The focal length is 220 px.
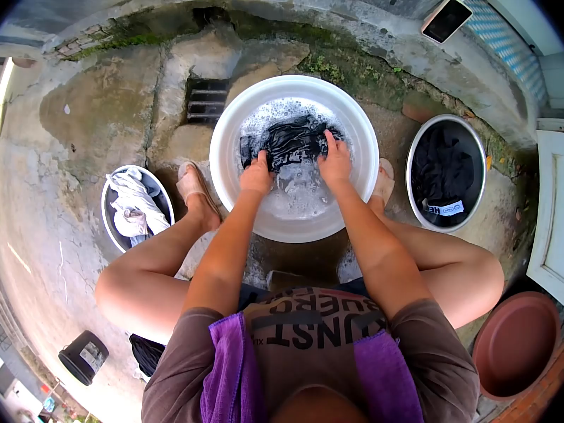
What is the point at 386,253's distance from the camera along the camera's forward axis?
12.93 inches

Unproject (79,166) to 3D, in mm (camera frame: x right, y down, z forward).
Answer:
(-1018, -232, 717)

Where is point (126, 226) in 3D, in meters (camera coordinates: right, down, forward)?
(-0.547, 0.052, 0.623)

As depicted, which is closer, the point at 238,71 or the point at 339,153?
the point at 339,153

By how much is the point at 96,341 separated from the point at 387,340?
5.905 ft

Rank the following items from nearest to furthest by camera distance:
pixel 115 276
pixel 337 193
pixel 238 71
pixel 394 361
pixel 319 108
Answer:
pixel 394 361 < pixel 115 276 < pixel 337 193 < pixel 319 108 < pixel 238 71

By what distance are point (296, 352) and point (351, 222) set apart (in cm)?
26.3

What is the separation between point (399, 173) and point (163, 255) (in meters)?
0.720

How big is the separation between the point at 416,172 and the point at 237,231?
0.577 m

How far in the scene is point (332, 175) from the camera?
48.2 cm

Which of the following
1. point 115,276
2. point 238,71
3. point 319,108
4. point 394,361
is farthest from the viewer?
point 238,71

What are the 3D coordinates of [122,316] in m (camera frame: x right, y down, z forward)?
(-0.275, 0.181, 0.268)

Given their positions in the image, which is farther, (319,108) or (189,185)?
(189,185)

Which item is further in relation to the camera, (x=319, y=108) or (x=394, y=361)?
(x=319, y=108)

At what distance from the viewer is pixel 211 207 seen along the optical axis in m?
0.685

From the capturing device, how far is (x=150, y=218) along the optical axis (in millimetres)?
645

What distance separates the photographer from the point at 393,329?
0.733 feet

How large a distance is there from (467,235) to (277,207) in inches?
32.18

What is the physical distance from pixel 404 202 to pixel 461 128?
1.228ft

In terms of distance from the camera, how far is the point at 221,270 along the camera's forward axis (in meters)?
0.337

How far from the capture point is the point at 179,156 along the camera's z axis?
0.702m

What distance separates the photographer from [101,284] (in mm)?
269

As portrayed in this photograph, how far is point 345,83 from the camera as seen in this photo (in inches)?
22.46
